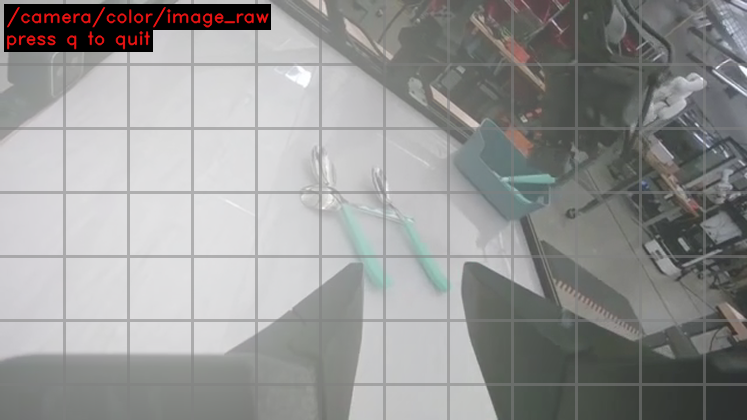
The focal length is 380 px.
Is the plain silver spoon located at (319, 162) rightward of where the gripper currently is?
No.
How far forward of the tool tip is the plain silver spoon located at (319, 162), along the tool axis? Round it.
34 cm.
